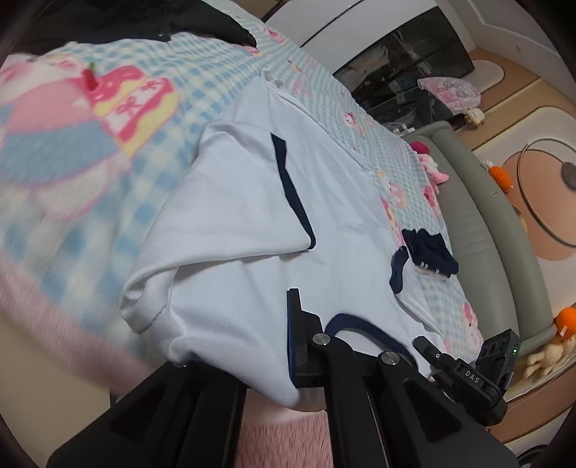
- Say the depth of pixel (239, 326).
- 7.6 centimetres
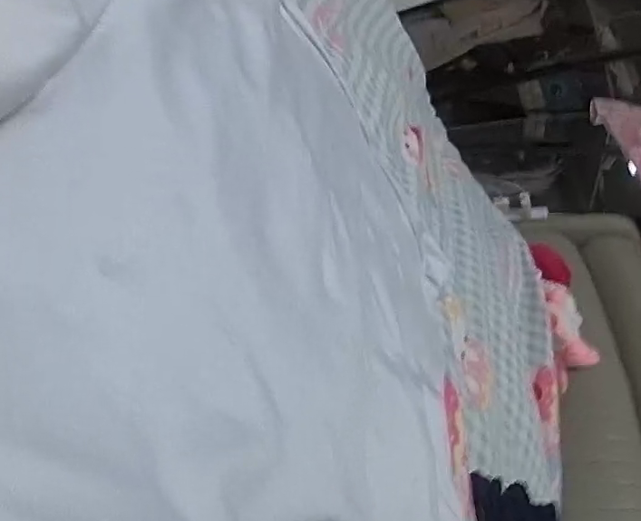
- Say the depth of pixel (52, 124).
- 10.2 centimetres
